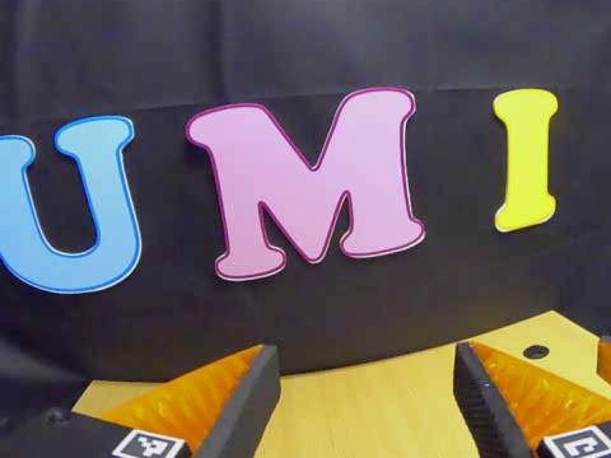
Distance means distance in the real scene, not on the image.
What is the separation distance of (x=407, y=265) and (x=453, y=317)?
16.6cm

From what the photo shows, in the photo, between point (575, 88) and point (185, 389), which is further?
point (575, 88)

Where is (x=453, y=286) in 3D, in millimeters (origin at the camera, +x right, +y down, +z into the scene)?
(255, 123, 679)

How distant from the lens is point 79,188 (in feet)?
1.76

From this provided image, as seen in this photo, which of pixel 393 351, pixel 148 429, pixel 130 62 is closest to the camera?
pixel 148 429

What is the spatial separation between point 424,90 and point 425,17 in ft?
0.46

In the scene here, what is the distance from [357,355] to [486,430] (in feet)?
2.10

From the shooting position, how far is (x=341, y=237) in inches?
24.34

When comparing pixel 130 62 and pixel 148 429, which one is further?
pixel 130 62

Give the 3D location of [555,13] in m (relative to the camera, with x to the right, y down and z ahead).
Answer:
(0.467, -0.448, 0.556)

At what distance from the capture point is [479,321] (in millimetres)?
715

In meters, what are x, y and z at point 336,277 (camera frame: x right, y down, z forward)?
(0.047, 0.089, 0.639)

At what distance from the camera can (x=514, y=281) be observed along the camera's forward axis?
0.70 m

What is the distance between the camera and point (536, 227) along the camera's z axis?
0.67m

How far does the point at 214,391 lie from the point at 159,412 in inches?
0.85

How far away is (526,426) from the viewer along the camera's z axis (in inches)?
3.06

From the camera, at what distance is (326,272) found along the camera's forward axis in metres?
0.63

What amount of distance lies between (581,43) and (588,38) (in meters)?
0.03

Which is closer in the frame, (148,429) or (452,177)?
(148,429)

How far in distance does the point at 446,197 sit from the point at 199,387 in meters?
0.58

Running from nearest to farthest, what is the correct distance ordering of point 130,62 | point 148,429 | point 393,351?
point 148,429, point 130,62, point 393,351

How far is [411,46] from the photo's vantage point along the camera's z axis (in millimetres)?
546

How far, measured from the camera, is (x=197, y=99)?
0.53 meters
